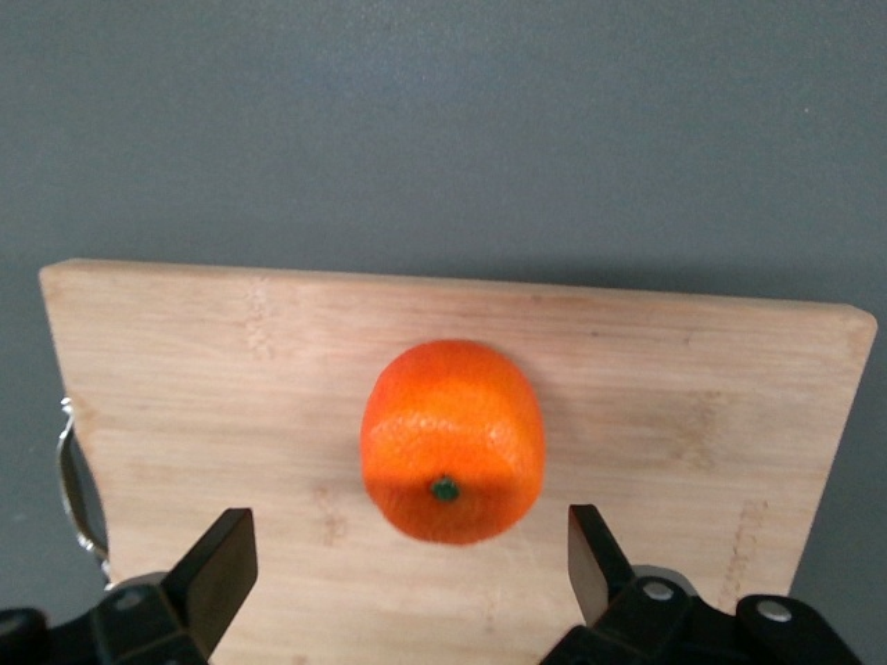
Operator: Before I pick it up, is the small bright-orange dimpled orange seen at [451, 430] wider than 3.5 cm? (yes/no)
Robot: Yes.
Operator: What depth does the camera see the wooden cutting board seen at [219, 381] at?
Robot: Roughly 22.9 cm.
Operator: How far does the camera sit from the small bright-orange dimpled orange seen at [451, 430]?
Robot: Estimated at 16.8 cm.
